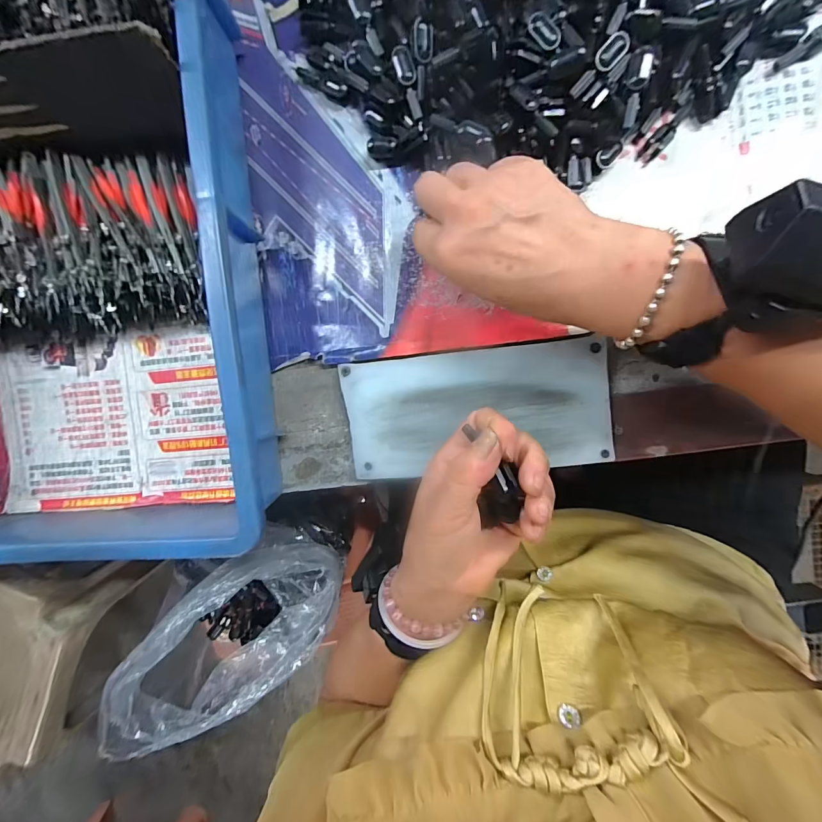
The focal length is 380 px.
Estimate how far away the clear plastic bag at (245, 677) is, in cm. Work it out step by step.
Edges: (100, 757), (332, 549)
True span ≈ 32.4 cm
Span in pixels = √((332 - 100)² + (757 - 549)²) = 312 px
Distance = focal length × true span / span in pixels = 380 × 32.4 / 312 = 39.5 cm
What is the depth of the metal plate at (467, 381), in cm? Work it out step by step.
Edges: (348, 425), (610, 397)
True span ≈ 20.2 cm
Span in pixels = √((610 - 348)² + (425 - 397)²) = 263 px
Distance = focal length × true span / span in pixels = 380 × 20.2 / 263 = 29.2 cm
